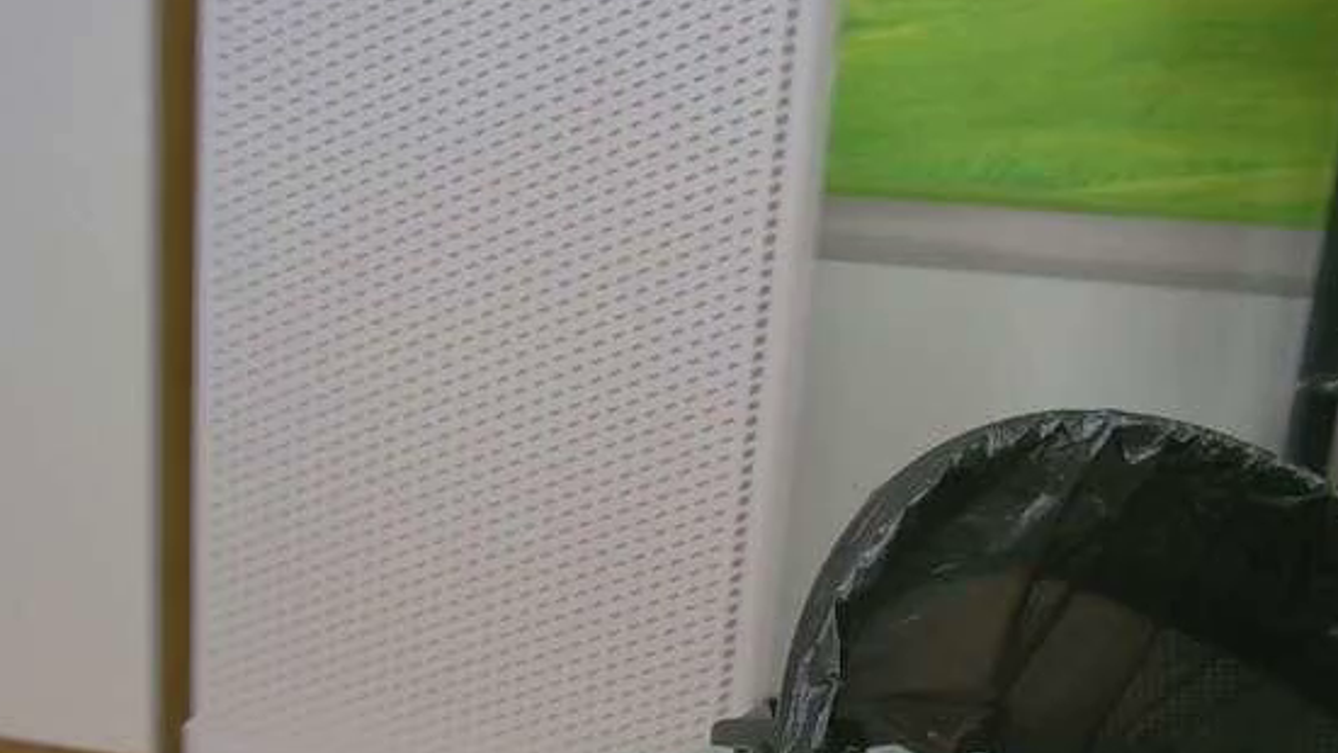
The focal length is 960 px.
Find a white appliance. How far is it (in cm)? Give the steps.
Position in the image: (508, 151)
Opposite edges: (200, 371), (795, 384)
Apparent size = √((795 − 200)² + (384 − 371)²) = 595 px
True size ≈ 55.9 cm
Depth = focal length × true size ÷ apparent size = 960 × 55.9 ÷ 595 = 90.2 cm
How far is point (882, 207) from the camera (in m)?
1.293
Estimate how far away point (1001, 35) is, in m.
1.239
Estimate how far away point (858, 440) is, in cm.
134.7
